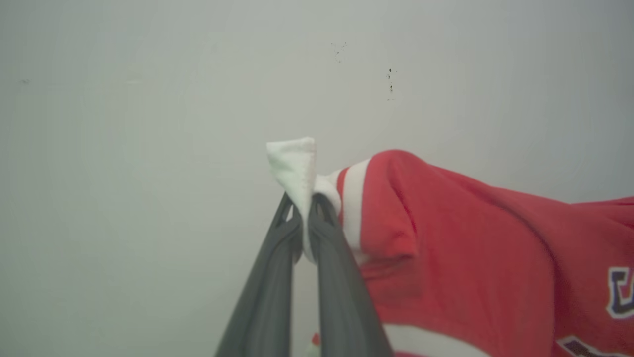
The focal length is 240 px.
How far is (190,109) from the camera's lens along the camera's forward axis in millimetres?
343

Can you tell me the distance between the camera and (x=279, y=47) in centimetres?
35.5

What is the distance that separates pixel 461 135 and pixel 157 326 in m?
0.602

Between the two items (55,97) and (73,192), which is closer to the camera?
(55,97)

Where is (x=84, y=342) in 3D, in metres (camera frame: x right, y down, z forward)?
(-0.377, 0.283, 0.368)

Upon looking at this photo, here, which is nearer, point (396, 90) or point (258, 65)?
point (258, 65)

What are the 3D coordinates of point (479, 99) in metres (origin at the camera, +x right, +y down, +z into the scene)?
(0.290, -0.124, 0.421)

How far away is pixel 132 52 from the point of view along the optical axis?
0.321 metres

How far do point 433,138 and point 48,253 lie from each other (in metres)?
0.635

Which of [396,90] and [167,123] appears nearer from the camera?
[167,123]

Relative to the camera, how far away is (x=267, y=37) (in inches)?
13.78

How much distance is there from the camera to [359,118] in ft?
1.268

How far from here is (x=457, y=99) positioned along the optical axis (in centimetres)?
41.5

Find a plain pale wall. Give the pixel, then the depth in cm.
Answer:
[149, 99], 33.3 cm

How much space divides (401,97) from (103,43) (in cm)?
43.9

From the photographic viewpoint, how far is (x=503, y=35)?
41.6 centimetres

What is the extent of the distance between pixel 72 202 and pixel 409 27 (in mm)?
586

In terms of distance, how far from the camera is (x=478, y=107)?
0.423 m
